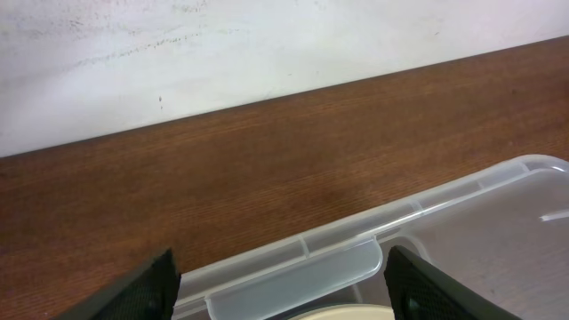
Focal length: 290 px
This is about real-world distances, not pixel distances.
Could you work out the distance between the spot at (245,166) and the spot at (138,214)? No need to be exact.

roughly 4 inches

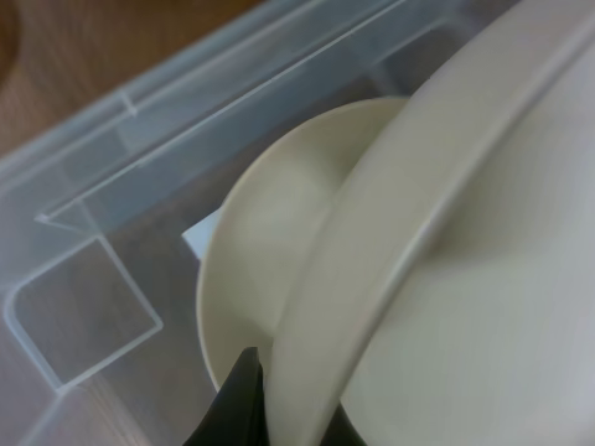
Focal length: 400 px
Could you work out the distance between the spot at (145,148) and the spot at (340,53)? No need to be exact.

roughly 6 inches

